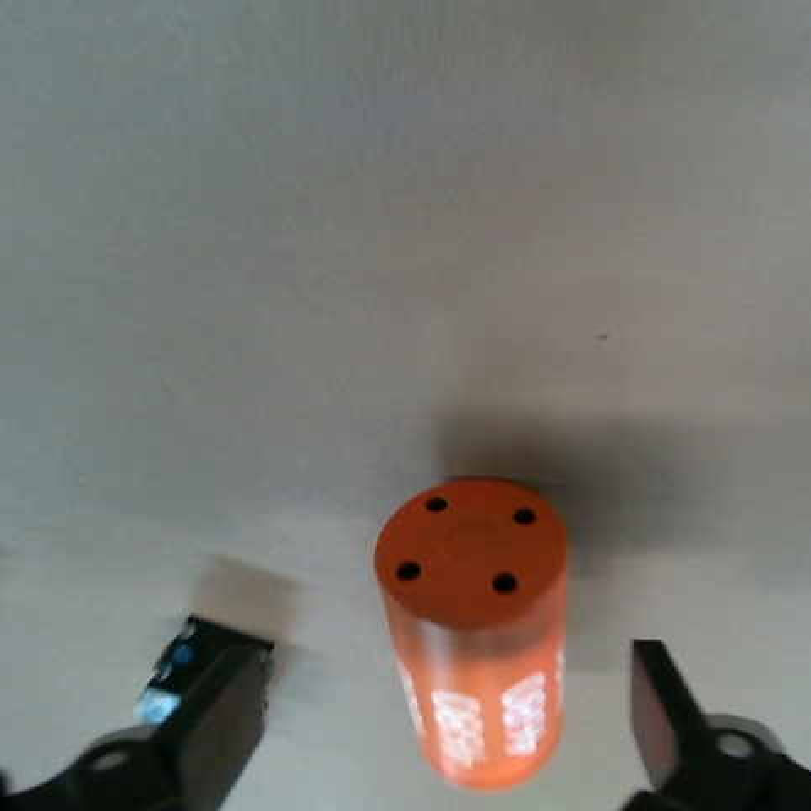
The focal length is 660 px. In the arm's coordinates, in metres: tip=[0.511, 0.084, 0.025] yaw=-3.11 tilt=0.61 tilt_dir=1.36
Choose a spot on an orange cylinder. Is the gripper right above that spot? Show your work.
Orange cylinder: pixel (472, 556)
Where the gripper would land: (449, 660)
Error right in the picture ~ 0.005 m
Error up in the picture ~ 0.029 m
Picture right, in the arm's axes = (cos(yaw), sin(yaw)) = (cos(-3.11), sin(-3.11)) = (-1.000, -0.032)
Picture up, in the arm's axes = (-sin(yaw), cos(yaw)) = (0.032, -1.000)
Move = error right * picture right + error up * picture up = 0.005 * (-1.000, -0.032) + 0.029 * (0.032, -1.000) = (-0.004, -0.029) m
Goal = tip + move = (0.511, 0.084) + (-0.004, -0.029) = (0.507, 0.055) m
Length of the move = sqrt((-0.004)**2 + (-0.029)**2) = 0.029 m
Lined up (within 0.02 m)? 0.029 >= 0.02, so no
